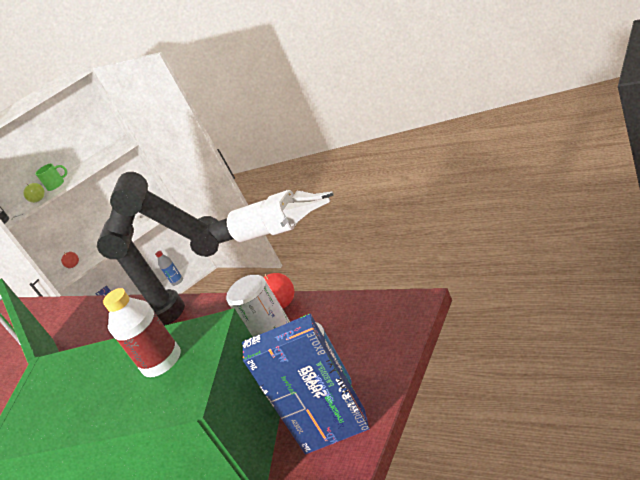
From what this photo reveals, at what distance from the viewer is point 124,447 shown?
0.96m

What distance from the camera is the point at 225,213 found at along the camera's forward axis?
116.79 inches

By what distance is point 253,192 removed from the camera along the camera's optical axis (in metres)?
3.64

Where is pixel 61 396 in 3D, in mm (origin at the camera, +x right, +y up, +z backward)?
(-356, -216, -1065)

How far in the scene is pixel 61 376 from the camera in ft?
3.62

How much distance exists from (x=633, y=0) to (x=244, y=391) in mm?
2561

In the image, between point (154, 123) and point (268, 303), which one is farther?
point (154, 123)

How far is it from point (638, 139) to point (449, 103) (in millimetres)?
1544

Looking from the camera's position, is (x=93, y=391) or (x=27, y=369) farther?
(x=27, y=369)

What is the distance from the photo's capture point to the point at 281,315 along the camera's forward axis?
1.20 metres

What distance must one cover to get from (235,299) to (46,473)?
13.82 inches

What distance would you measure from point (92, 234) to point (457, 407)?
1676mm

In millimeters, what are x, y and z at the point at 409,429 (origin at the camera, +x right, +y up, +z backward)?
(251, -530, -2162)

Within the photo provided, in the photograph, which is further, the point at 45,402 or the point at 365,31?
the point at 365,31

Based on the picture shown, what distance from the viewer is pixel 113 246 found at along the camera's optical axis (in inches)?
51.70

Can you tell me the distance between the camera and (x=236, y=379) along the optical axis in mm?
1015

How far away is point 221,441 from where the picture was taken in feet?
3.08

